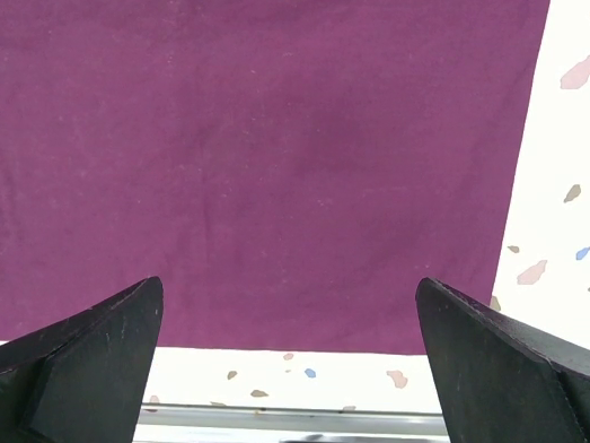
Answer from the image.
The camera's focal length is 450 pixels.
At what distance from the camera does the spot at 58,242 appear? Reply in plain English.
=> The depth is 28.0 cm.
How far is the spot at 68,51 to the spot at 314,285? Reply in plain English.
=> Somewhere around 19.4 cm.
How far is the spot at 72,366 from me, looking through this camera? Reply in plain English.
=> The depth is 8.8 cm.
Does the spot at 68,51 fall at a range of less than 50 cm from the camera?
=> yes
